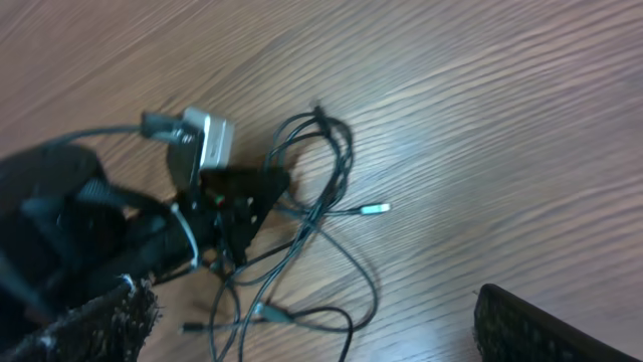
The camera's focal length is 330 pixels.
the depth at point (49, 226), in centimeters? about 17.4 centimeters
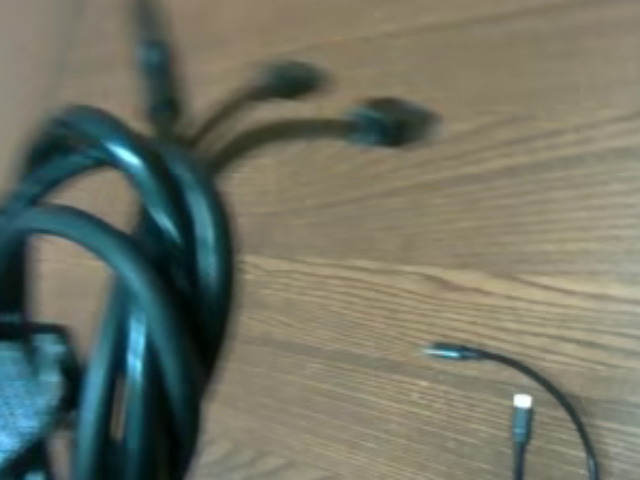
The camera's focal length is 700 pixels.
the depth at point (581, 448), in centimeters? about 39.2 centimeters
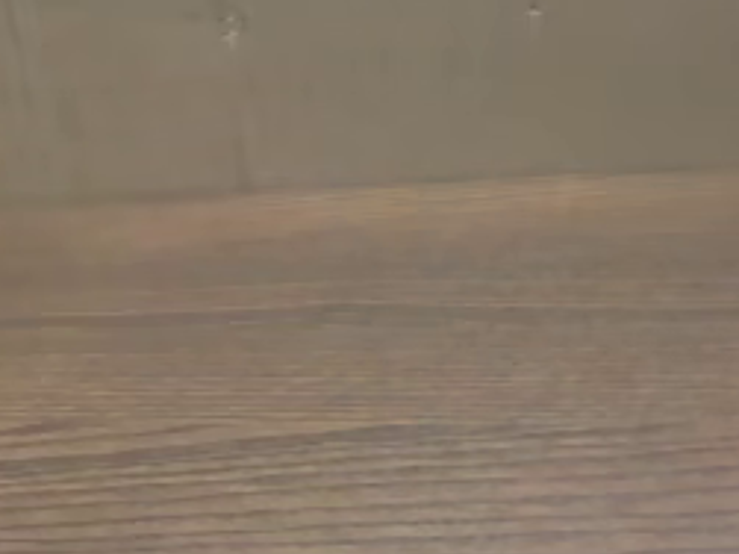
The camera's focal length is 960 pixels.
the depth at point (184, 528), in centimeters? about 37.4 centimeters
